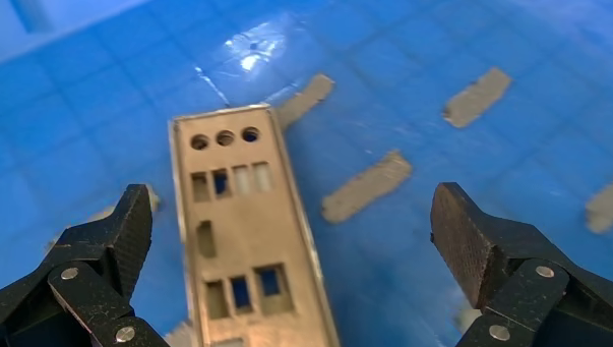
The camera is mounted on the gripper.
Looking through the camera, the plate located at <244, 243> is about 157 mm away.
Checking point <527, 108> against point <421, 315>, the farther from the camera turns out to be point <527, 108>.
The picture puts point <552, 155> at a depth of 205 mm.
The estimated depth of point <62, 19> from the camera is 204 mm.
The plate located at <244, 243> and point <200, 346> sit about 37 mm from each other.
